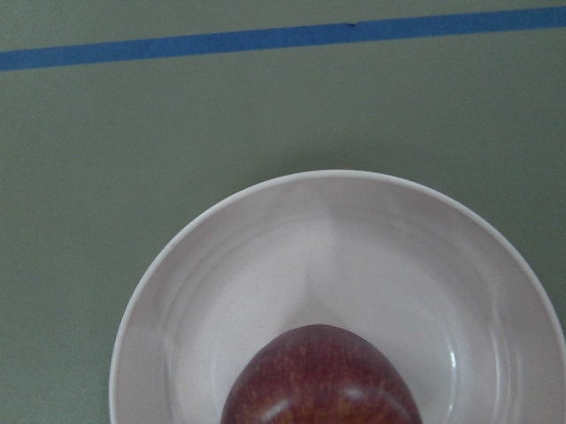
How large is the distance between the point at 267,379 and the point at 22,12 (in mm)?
216

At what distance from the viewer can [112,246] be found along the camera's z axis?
210 millimetres

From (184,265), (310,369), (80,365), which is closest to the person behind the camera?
(310,369)

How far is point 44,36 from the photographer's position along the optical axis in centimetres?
20.8

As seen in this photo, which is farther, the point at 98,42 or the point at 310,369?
the point at 98,42

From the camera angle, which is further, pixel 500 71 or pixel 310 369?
pixel 500 71

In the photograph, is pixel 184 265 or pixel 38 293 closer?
pixel 184 265

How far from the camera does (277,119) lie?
0.203 m

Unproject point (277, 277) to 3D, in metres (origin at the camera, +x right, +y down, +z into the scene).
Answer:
(-0.003, 0.031, 0.200)

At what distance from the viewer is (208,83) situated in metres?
0.204

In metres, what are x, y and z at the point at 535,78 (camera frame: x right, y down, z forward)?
(0.121, -0.065, 0.196)

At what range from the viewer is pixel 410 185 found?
0.174 m

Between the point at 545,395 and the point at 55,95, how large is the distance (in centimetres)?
27.0

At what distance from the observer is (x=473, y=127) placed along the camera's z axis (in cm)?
19.8

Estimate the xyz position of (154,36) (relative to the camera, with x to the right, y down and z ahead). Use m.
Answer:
(-0.064, -0.089, 0.205)

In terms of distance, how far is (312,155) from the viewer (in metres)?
0.202

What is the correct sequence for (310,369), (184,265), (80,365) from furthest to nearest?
(80,365)
(184,265)
(310,369)

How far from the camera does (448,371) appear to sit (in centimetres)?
19.6

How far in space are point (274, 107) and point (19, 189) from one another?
138 mm

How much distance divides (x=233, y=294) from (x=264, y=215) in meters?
0.043

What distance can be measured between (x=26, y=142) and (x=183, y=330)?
126mm

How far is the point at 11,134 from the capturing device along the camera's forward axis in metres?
0.211

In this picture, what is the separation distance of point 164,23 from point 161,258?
117mm
